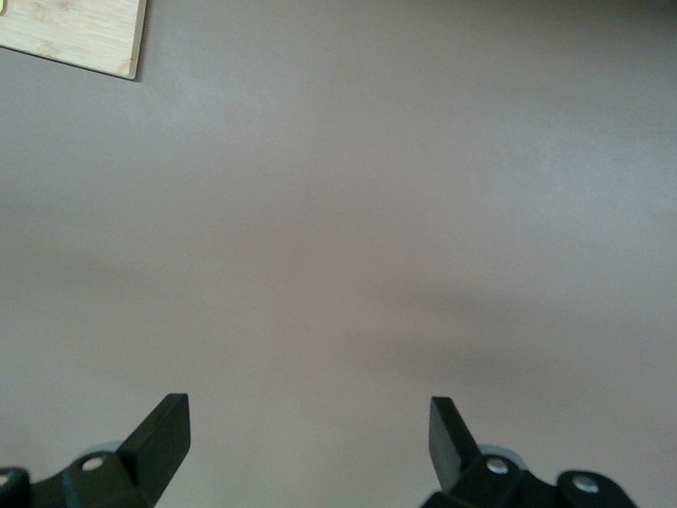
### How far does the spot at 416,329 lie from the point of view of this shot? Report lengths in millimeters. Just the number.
568

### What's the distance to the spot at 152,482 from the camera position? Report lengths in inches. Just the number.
4.8

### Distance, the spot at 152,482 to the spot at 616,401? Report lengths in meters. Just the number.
0.664

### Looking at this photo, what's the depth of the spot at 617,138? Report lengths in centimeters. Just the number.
51.7

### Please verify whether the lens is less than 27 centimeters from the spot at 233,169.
no

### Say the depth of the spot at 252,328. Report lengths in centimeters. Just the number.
56.9

